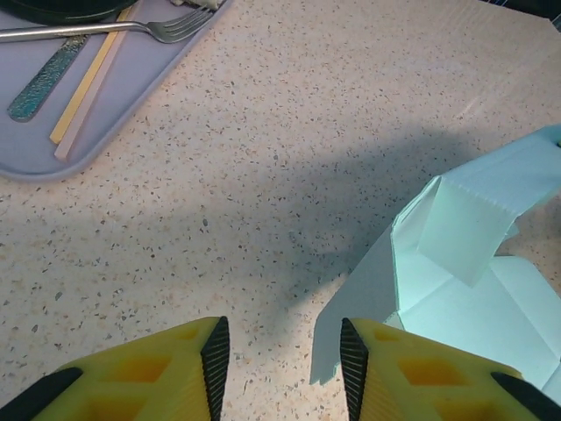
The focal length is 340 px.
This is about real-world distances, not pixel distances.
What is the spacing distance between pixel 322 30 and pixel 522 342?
0.369 meters

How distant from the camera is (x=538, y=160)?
0.634 feet

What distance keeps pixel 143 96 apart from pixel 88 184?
3.30 inches

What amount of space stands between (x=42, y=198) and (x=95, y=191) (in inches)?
1.16

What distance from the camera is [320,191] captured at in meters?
0.283

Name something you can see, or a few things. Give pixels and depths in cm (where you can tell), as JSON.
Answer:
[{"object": "fork", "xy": [106, 30], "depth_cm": 27.3}, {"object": "box", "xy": [473, 290]}]

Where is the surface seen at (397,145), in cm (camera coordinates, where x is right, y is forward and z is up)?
(11.8, 34.2, 6.5)

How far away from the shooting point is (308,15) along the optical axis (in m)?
0.399

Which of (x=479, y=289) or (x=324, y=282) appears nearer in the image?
(x=324, y=282)

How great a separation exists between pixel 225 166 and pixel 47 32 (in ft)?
0.546

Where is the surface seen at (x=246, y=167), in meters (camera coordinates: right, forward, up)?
(-0.027, 0.271, 0.034)

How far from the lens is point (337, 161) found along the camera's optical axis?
11.99 inches

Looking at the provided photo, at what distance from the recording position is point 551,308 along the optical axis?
30.2cm

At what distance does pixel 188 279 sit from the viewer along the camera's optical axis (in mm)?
217

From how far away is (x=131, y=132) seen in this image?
252 millimetres

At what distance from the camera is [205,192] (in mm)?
249

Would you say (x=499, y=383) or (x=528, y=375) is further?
(x=528, y=375)

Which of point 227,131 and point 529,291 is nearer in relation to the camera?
point 227,131
